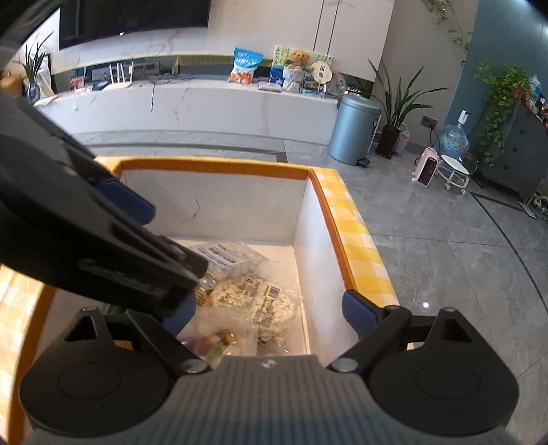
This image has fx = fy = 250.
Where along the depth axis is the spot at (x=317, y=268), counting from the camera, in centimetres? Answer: It's 21.3 centimetres away.
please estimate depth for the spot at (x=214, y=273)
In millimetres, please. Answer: Its depth is about 236 millimetres.
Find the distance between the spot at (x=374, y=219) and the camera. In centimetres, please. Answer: It's about 110.8 centimetres away.
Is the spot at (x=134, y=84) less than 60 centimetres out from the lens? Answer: No
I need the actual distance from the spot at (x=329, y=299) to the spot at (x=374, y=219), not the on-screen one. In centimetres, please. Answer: Best guess: 102.7 centimetres.
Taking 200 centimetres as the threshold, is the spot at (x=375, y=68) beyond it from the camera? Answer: No
